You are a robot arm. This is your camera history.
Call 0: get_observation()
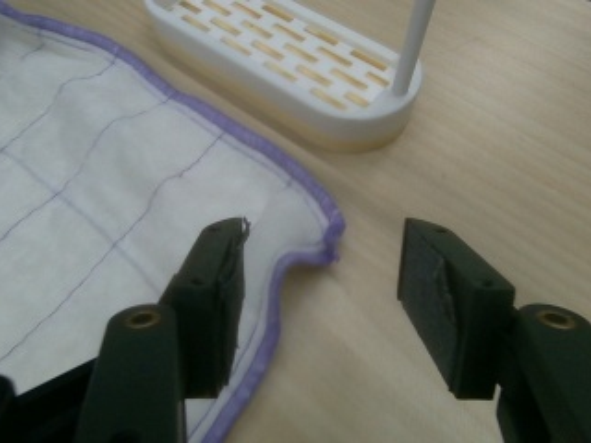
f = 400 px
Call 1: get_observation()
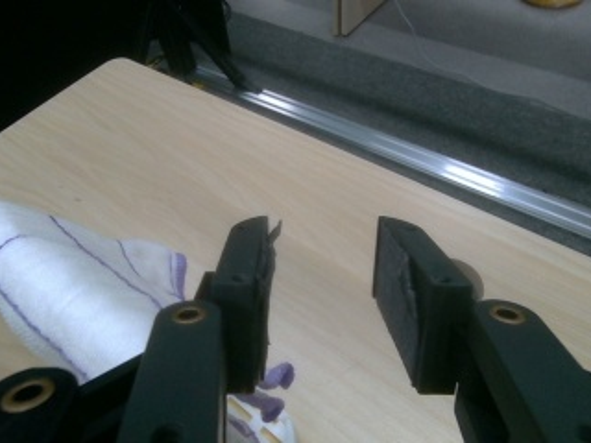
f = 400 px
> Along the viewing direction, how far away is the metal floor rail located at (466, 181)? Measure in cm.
117.0cm
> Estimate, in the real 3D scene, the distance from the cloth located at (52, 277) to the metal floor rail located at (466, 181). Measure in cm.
119.2cm
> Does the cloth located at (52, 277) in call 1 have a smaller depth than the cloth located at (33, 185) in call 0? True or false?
true
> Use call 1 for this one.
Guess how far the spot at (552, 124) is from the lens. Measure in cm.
129.2cm
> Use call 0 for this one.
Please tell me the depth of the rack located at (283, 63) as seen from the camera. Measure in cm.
21.7cm
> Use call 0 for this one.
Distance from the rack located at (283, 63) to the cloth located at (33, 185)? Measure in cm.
14.4cm
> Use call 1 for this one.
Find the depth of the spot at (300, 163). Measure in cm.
42.8cm
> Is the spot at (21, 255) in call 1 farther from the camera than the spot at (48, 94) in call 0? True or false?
false
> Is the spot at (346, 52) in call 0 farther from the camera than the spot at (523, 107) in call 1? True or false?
false
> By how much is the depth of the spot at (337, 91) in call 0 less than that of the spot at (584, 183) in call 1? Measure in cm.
94.7cm
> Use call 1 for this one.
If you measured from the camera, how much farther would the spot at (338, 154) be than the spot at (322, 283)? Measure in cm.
8.5cm
